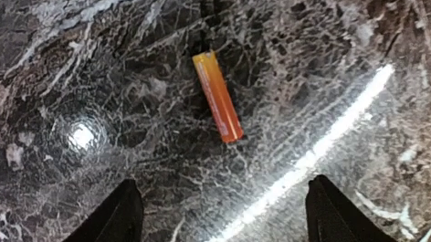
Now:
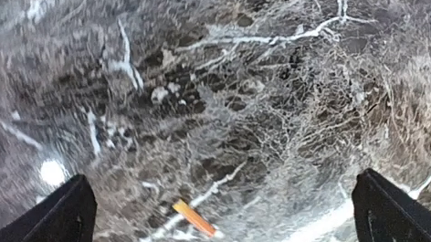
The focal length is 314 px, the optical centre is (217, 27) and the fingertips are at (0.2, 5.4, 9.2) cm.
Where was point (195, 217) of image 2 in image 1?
out of view
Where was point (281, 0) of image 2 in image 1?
out of view
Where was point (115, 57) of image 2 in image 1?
out of view
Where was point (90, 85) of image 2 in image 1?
out of view
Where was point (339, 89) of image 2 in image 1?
[320, 32]
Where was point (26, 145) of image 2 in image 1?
out of view
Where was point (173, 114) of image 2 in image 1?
[45, 180]
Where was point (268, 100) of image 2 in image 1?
[184, 108]
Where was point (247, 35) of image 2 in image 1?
out of view
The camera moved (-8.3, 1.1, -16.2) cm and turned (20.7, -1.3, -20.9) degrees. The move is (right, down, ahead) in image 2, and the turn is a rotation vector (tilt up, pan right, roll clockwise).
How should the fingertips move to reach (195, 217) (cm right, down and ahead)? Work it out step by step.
In image 1: out of view, so can't triangulate
Depth by eye ≈ 23.7 cm
Right of the camera ≈ -1.9 cm
Down from the camera ≈ 16.4 cm
Offset = (right, down, depth) − fingertips = (-1.9, 16.4, 23.7) − (0.2, 5.4, 9.2) = (-2.1, 11.0, 14.5) cm
Between the fingers? no
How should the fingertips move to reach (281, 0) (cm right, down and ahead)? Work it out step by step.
In image 1: out of view, so can't triangulate
Depth by eye ≈ 33.0 cm
Right of the camera = (x − centre x) × depth ÷ focal length = (281 − 217) × 33.0 ÷ 314 = 6.7 cm
Down from the camera = (y − centre y) × depth ÷ focal length = (0 − 27) × 33.0 ÷ 314 = -2.8 cm
Offset = (right, down, depth) − fingertips = (6.7, -2.8, 33.0) − (0.2, 5.4, 9.2) = (6.5, -8.2, 23.8) cm
Between the fingers? no
